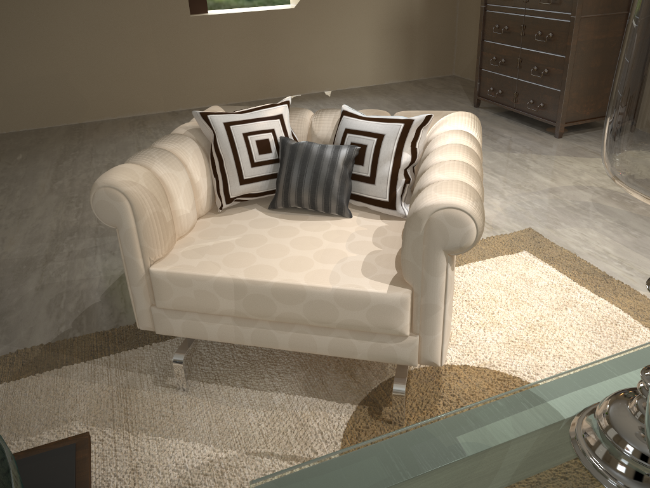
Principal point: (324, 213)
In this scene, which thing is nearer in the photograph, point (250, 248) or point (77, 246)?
point (250, 248)

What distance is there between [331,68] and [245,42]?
0.68m

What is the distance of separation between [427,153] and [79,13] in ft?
9.59

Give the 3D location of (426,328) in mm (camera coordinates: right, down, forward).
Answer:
(209, 236, 1159)

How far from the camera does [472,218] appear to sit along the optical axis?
1.04m

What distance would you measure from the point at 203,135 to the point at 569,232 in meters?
1.37

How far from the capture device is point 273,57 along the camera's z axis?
4.00 metres

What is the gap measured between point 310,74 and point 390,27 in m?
0.72

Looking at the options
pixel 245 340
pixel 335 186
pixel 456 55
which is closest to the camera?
pixel 245 340

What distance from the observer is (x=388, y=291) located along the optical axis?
1135 millimetres

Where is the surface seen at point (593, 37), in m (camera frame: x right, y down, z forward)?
(1.37, -0.90, 2.86)

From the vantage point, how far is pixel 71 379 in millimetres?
1418

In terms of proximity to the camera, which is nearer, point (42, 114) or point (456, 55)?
point (42, 114)

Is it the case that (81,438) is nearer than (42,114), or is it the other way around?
(81,438)

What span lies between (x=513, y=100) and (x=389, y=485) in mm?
5513

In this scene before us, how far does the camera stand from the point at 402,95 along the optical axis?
4.04m

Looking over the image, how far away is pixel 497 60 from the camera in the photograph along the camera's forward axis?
3380 millimetres

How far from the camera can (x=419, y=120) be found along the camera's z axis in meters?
1.39

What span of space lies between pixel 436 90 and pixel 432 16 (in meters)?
0.64

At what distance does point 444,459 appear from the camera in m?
7.22

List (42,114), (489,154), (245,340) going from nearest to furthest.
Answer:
(245,340) < (489,154) < (42,114)

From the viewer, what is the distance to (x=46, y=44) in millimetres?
3450

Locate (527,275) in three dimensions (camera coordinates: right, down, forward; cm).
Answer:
(64, 20, 179)
